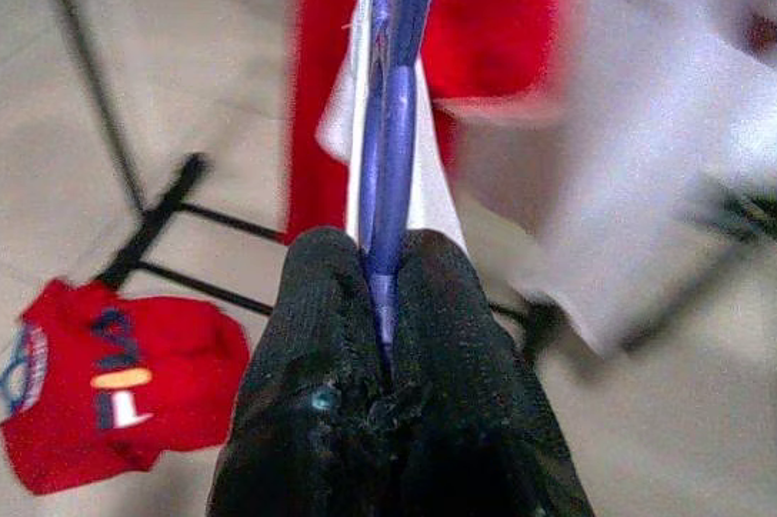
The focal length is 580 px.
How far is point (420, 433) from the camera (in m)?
0.06
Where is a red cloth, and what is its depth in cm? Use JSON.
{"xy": [70, 436], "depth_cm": 76.1}
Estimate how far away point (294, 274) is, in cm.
7.9
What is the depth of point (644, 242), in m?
0.47
